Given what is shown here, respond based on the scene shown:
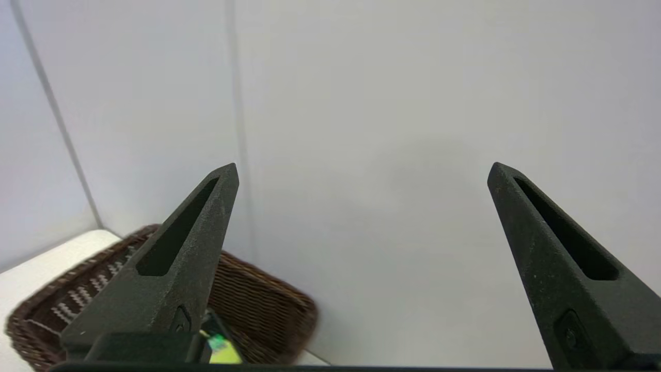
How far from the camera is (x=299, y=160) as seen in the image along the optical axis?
1.041 ft

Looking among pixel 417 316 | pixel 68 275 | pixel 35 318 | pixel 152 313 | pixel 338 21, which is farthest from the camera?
pixel 68 275

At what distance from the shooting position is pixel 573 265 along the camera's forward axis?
2.96 inches

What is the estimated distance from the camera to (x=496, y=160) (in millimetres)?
228

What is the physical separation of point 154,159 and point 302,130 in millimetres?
259

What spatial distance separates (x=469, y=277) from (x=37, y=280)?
622 millimetres

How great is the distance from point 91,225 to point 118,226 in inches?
3.05

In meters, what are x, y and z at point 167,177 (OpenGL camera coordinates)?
(-0.224, 0.014, -0.452)

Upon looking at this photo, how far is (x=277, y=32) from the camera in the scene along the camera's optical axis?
10.78 inches

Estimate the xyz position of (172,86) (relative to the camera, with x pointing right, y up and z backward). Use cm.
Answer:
(-17.7, 11.3, -36.8)

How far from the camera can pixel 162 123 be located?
0.406 m

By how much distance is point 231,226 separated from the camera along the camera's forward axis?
0.421m

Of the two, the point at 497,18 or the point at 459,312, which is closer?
the point at 497,18

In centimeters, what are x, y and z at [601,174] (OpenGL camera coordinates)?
(16.2, 0.8, -20.0)

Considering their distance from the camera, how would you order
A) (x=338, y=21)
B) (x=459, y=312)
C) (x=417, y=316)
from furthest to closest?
1. (x=417, y=316)
2. (x=459, y=312)
3. (x=338, y=21)

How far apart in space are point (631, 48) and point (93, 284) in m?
0.552

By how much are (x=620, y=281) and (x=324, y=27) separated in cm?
23.9

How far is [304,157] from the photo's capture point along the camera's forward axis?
1.025 feet

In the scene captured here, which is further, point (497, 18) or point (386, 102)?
point (386, 102)

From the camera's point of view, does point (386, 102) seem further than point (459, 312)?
No

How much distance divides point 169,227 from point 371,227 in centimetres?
23.3

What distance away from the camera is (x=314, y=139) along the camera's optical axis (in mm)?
298

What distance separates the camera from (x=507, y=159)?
0.735 ft
